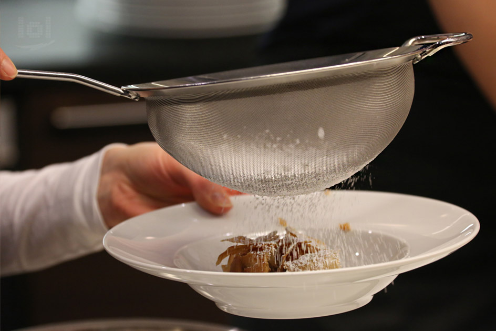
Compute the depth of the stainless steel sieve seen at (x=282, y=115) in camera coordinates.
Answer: 0.490 metres
